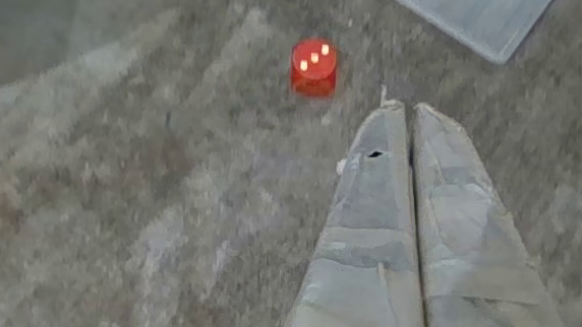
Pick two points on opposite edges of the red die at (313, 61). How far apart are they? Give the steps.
Physical size: about 6.1 cm
Edges: (311, 96), (315, 39)
Apparent size = sqrt((315 - 311)^2 + (96 - 39)^2) = 57 px
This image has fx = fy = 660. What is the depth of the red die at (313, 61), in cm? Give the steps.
Depth = focal length * physical size / apparent size = 660 * 6.1 / 57 = 70.6 cm
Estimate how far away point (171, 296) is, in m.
0.666
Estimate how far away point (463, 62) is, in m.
0.772
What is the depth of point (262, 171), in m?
0.715
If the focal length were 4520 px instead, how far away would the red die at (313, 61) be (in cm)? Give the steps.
Depth = focal length * physical size / apparent size = 4520 * 6.1 / 57 = 483.7 cm
